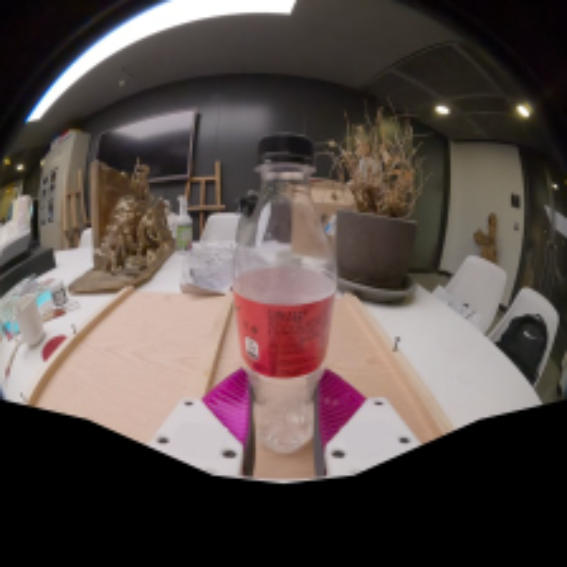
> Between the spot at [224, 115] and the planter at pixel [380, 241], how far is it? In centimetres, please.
250.9 cm
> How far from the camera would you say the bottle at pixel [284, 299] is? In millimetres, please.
87 mm
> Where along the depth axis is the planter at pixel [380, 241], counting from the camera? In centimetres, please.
45.5 cm
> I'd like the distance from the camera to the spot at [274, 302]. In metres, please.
0.087 m
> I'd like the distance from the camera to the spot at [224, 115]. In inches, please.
75.3 in
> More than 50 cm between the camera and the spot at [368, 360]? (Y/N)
N
